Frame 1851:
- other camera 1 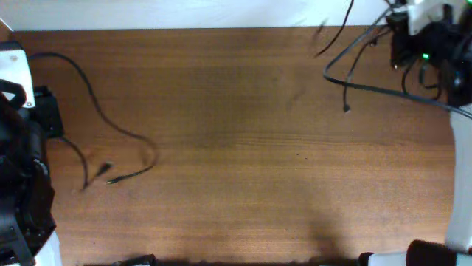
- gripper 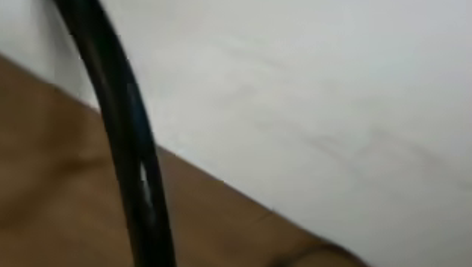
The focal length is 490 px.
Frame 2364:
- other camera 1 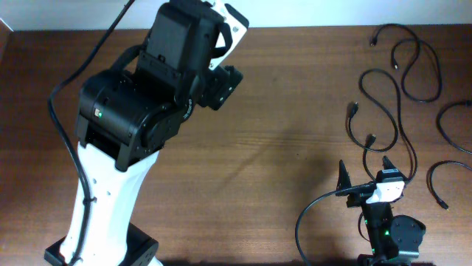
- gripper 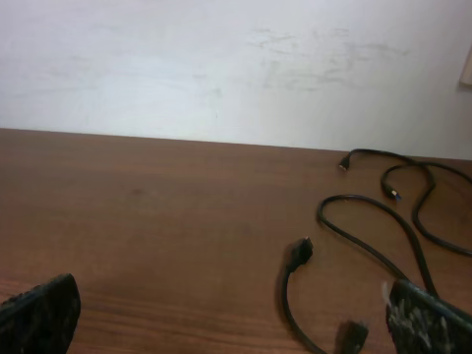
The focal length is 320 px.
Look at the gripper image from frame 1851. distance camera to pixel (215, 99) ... 50.7 cm
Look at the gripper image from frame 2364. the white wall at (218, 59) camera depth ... 56.3 cm
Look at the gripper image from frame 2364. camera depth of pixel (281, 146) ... 63.0 cm
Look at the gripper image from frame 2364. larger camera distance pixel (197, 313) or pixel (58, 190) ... Pixel (58, 190)
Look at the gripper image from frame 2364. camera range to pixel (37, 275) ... 32.3 cm
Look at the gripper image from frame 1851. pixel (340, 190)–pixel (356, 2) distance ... 22.2 cm
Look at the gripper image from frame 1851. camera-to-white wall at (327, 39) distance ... 41.4 cm
